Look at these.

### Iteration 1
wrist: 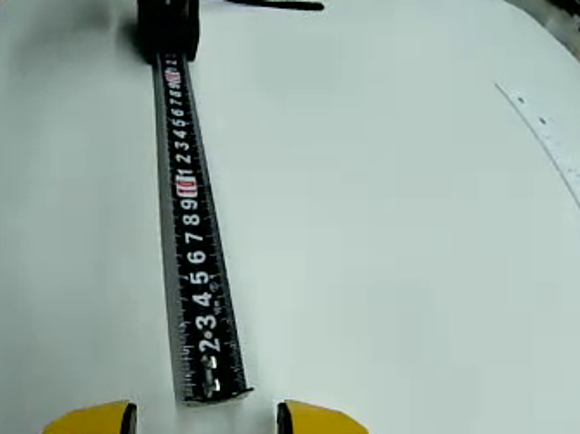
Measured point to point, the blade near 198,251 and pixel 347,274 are 7.5 centimetres apart.
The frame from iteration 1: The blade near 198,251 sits 15.6 centimetres from the camera.
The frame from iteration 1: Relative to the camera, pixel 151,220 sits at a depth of 17.3 centimetres.

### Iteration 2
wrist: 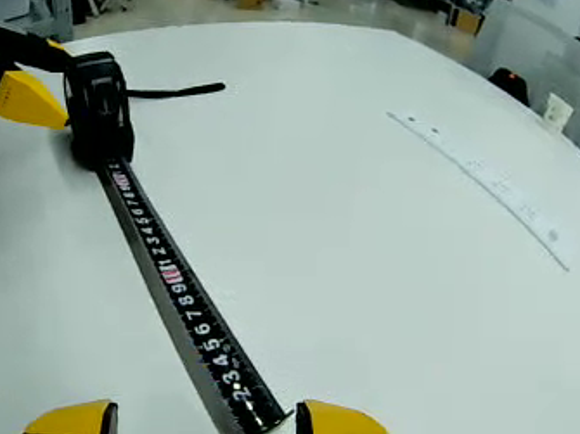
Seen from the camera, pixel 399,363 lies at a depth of 19.9 centimetres.
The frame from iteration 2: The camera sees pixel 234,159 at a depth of 30.8 centimetres.

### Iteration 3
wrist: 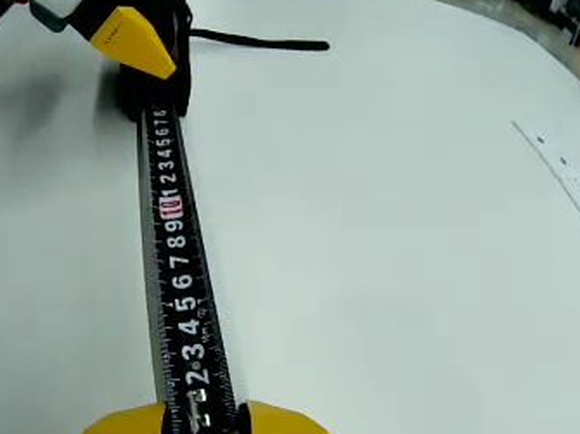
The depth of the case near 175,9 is 18.8 centimetres.
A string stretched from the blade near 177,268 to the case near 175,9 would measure 15.6 centimetres.
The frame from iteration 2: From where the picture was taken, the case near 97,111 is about 24.1 centimetres away.
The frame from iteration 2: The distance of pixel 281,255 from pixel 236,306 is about 5.1 centimetres.
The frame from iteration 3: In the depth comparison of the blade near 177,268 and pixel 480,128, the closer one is the blade near 177,268.
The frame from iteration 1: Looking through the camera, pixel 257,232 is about 18.3 centimetres away.
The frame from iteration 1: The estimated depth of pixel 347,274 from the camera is 18.2 centimetres.
